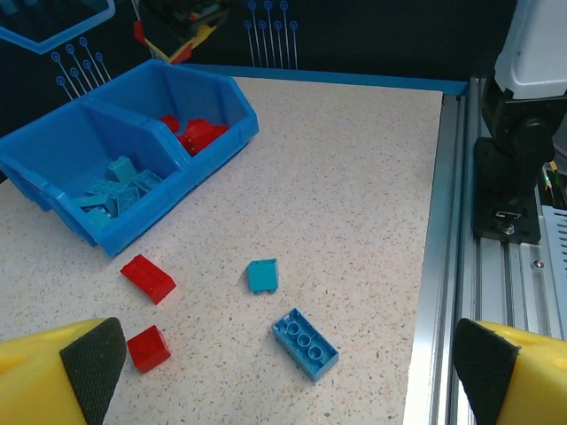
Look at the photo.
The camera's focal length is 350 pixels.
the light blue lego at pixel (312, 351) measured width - 3.4 cm
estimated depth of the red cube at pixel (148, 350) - 33.8 cm
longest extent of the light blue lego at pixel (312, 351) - 6.6 cm
